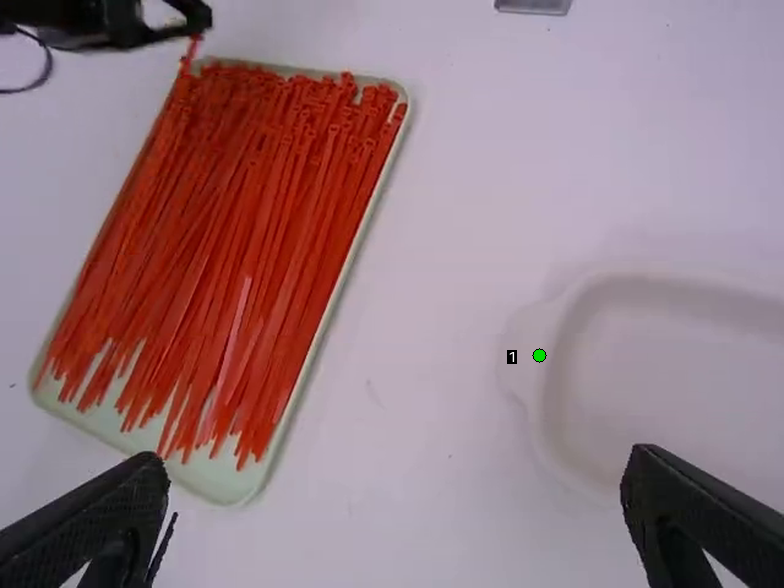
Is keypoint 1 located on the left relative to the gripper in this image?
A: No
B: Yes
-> A
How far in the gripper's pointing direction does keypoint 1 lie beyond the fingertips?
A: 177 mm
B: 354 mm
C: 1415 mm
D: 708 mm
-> A
